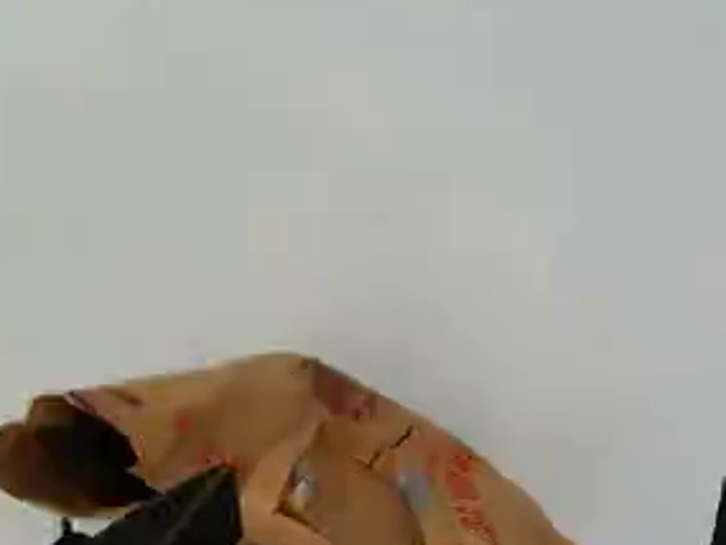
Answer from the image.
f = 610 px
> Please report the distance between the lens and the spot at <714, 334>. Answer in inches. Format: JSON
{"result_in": 28}
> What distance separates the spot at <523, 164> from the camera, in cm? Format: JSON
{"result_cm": 73}
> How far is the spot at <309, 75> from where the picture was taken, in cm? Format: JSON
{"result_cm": 73}
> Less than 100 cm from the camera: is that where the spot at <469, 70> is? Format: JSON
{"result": true}
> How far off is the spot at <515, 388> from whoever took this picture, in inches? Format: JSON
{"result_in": 27}
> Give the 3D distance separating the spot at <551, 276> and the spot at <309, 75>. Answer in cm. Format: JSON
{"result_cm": 36}
